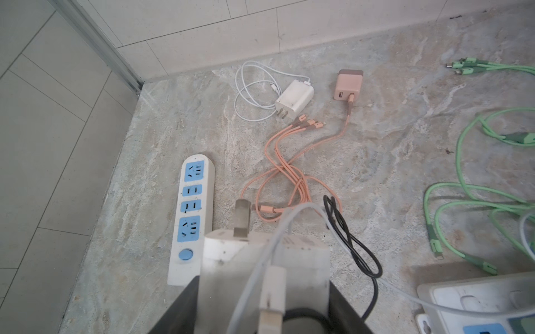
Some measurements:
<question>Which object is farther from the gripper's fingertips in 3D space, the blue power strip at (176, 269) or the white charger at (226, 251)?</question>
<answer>the blue power strip</answer>
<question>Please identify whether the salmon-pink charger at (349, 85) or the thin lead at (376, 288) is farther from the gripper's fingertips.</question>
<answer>the salmon-pink charger</answer>
